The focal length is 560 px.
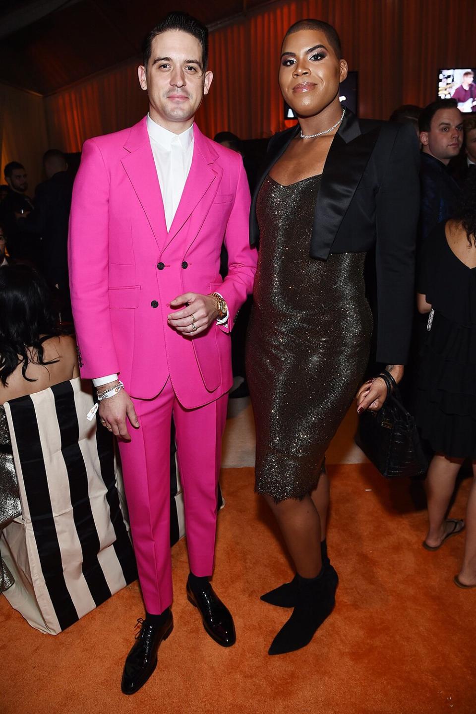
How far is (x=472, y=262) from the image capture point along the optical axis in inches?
82.2

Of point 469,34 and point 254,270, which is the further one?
point 469,34

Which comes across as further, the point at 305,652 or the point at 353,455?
the point at 353,455

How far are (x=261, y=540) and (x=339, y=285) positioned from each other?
1.42 meters

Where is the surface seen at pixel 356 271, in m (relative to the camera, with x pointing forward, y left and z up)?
(1.68, -0.36, 0.26)

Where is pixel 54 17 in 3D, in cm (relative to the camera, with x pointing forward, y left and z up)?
(914, 300, 555)

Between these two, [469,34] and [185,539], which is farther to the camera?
[469,34]

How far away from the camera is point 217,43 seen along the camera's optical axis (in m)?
11.6

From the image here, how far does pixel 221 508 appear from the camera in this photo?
2.84 meters

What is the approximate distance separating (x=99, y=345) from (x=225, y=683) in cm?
119

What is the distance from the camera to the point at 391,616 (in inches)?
83.0

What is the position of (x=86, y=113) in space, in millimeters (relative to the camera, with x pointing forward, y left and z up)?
(12258, 3333, 5345)

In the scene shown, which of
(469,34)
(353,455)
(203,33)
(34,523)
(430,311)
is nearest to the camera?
(203,33)

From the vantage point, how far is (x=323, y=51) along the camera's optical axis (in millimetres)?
1596

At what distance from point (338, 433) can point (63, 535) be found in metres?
2.17

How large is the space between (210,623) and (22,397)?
3.46 ft

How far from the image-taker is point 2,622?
217cm

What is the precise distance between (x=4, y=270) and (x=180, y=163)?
0.91 meters

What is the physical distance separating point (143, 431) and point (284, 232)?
749 mm

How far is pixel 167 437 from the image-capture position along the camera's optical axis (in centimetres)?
183

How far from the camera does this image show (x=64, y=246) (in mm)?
4410

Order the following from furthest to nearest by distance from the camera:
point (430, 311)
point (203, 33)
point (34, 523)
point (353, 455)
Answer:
point (353, 455) > point (430, 311) > point (34, 523) > point (203, 33)

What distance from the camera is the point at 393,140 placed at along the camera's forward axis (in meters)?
1.56
